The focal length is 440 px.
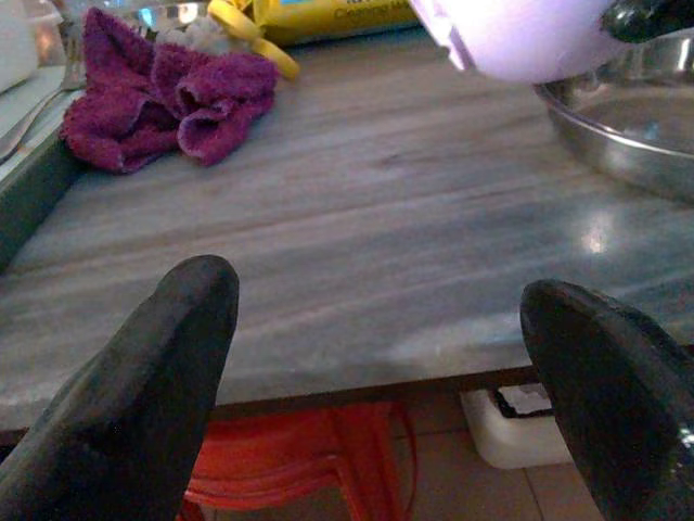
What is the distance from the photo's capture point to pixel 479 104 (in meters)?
0.265

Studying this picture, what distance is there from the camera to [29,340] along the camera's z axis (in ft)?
0.497

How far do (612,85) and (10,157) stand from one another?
313 mm

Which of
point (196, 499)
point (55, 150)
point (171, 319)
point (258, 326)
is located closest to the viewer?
point (171, 319)

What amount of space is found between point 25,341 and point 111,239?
5.7cm

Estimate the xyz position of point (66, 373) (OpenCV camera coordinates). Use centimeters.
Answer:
(-9.2, 3.7, 13.9)

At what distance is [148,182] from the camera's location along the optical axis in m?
0.229

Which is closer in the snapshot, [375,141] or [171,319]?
[171,319]

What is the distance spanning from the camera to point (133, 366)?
0.060 meters

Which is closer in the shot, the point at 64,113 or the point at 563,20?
the point at 563,20

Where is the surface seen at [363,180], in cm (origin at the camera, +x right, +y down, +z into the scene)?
(0.6, -3.7, 21.1)

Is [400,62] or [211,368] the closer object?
[211,368]

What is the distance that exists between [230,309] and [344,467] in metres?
0.394

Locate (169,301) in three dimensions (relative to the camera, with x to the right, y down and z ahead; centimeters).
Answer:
(-3.0, 0.7, 7.3)

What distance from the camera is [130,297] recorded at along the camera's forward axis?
16.3 cm

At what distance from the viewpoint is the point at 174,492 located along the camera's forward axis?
7.0 cm

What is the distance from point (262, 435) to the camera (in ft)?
1.263

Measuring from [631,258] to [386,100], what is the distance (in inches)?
7.22

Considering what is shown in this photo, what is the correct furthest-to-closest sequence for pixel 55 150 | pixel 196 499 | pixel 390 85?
pixel 196 499, pixel 390 85, pixel 55 150

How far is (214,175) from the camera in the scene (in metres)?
0.229

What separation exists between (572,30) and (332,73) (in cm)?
21.5

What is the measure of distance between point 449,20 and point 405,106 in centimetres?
10.2

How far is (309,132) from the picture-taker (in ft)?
0.844
